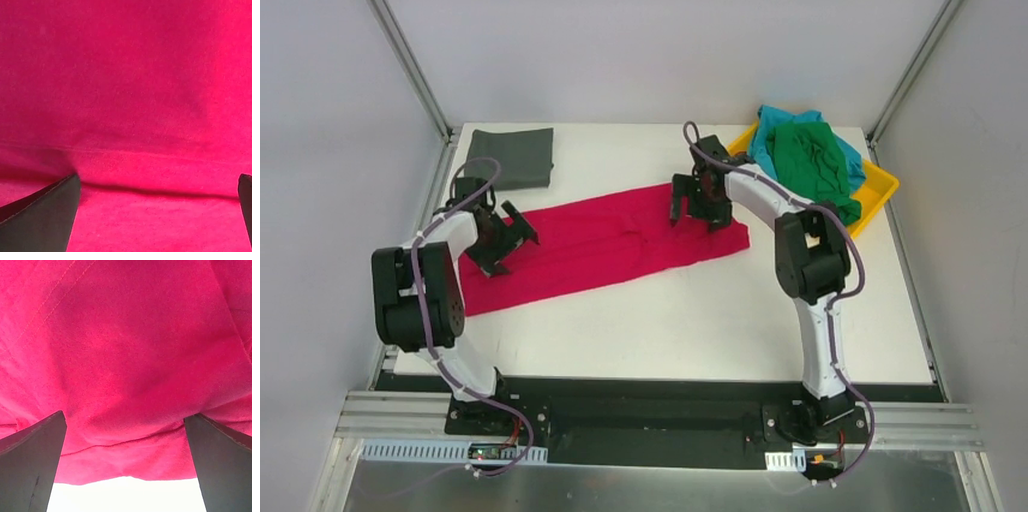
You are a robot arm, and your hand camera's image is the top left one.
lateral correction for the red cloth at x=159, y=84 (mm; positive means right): 1
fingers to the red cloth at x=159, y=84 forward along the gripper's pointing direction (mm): 26
